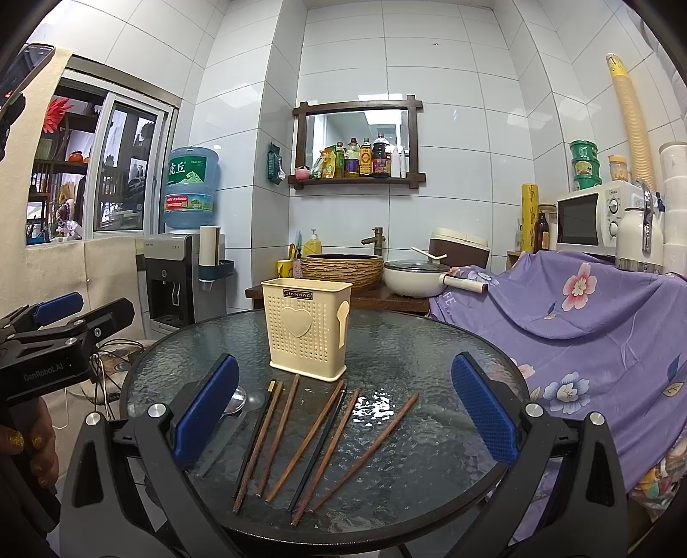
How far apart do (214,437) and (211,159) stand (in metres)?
1.181

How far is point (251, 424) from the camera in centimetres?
28.6

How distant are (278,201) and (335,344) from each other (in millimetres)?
1176

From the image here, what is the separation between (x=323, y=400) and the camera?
14.01 inches

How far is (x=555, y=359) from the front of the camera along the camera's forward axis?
529 millimetres

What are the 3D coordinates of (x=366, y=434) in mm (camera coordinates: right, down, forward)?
(28, 192, 281)

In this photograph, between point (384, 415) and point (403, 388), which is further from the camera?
point (403, 388)

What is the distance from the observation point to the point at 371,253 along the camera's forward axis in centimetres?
145.5

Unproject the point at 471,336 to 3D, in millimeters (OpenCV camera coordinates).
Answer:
(326, 151, 606)

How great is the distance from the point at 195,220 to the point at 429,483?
4.052 feet

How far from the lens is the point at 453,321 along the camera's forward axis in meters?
0.894

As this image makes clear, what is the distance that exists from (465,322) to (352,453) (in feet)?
2.464

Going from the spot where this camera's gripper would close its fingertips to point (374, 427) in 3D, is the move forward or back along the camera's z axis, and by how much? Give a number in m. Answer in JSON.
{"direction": "forward", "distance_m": 0.165}

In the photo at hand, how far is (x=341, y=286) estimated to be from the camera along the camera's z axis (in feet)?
1.453

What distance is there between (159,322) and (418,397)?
1.199 meters

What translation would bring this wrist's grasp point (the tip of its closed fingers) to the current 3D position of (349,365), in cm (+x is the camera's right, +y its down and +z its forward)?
(1.1, 12.8, 34.4)

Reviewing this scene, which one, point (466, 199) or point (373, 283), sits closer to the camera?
point (373, 283)

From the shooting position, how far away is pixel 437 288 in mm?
984

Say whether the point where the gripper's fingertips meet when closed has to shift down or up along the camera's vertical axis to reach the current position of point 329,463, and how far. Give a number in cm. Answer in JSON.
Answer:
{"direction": "down", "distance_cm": 16.1}

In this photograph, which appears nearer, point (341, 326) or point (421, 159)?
point (341, 326)

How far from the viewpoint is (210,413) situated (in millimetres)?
81

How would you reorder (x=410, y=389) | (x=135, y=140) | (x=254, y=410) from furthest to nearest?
(x=135, y=140) > (x=410, y=389) > (x=254, y=410)

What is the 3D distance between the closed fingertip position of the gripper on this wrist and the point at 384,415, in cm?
24.8

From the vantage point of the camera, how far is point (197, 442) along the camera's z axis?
68 mm

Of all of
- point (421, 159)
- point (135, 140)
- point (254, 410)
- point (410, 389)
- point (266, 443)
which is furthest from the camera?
point (421, 159)

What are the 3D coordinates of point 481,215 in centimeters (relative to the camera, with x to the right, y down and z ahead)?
(76.3, -34.2, 128.9)

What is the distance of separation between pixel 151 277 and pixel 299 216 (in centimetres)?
90.2
